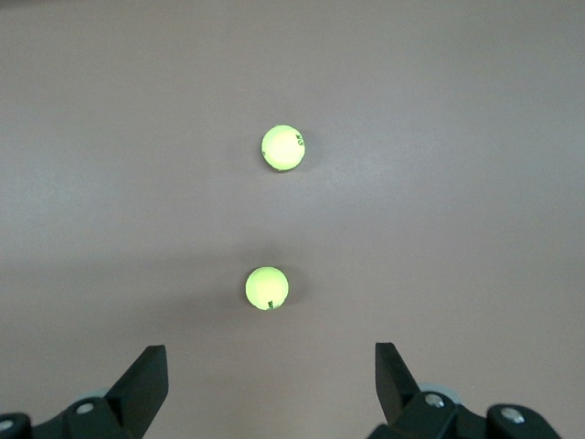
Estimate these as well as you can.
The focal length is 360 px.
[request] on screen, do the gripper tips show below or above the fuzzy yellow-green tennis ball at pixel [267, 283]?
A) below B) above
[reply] A
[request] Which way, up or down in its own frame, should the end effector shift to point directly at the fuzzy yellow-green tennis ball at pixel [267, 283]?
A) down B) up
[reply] A
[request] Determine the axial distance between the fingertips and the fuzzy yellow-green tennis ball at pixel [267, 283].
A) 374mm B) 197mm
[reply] A
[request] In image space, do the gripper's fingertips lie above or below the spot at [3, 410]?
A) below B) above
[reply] B
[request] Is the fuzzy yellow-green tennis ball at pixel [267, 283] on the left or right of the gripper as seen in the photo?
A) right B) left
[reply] B
